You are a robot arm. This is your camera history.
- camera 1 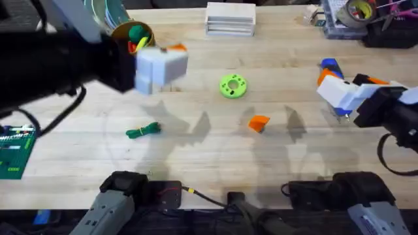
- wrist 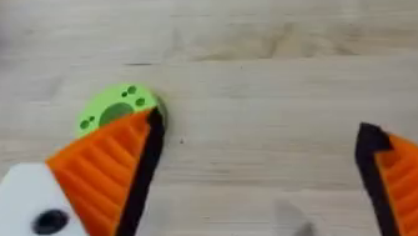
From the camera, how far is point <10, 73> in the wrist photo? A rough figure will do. 22 inches
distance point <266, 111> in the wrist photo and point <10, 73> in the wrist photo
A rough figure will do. 13 inches
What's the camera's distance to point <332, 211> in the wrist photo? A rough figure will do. 15 inches
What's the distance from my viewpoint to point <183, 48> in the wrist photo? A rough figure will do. 20 inches
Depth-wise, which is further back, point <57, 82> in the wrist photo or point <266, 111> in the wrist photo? Point <57, 82> in the wrist photo
